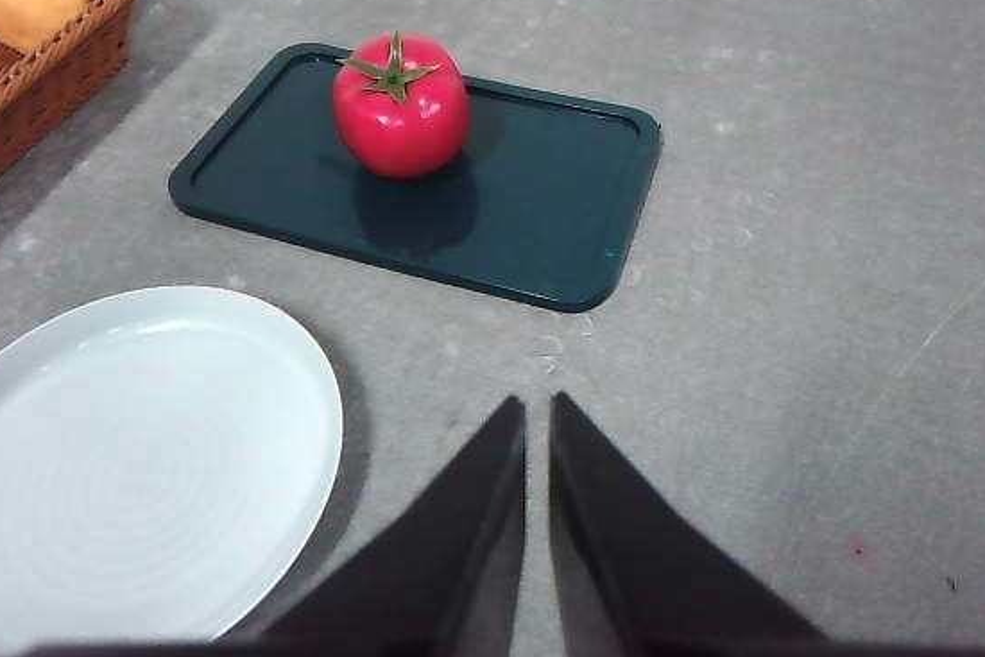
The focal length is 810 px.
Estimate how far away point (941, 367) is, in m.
0.40
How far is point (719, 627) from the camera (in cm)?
6.7
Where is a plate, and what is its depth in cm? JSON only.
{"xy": [54, 554], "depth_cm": 33.1}
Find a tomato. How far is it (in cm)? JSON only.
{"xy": [402, 104], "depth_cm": 43.4}
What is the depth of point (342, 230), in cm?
44.9
